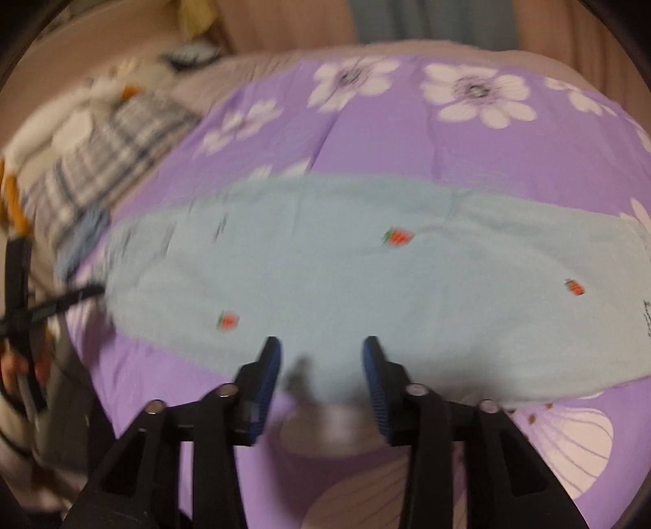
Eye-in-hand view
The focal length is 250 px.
Distance from camera to the surface at 396,200 minus distance to the surface at 140,422: what is it?
Answer:
By about 5.7 inches.
Estimate the camera's range to the surface at 224,356.
Answer:
6.3 inches.
Can you estimate how far the surface at 212,350 is from the surface at 140,422?
Answer:
Around 4.5 inches.
Compute the depth of the surface at 317,453 in camera coordinates.
Answer:
Its depth is about 4.5 inches.
Which sits further from the lens, the surface at 251,472 or the surface at 212,350?
Answer:
The surface at 212,350 is farther.
Please report the distance between the lens and the surface at 296,401.
Answer:
5.3 inches.
